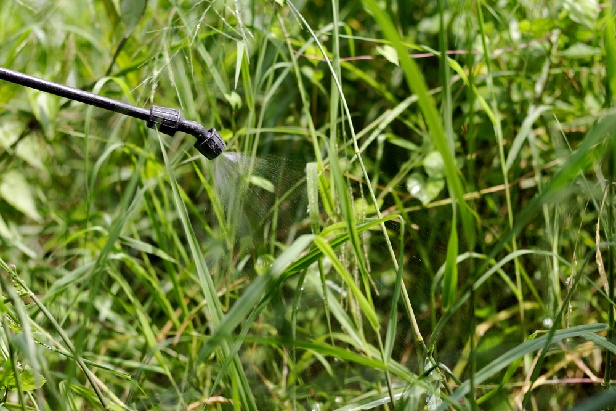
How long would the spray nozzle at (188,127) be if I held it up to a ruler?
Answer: 7.8 cm
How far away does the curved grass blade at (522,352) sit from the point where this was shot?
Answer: 44.0 cm
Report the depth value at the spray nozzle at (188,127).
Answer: 49.2 cm
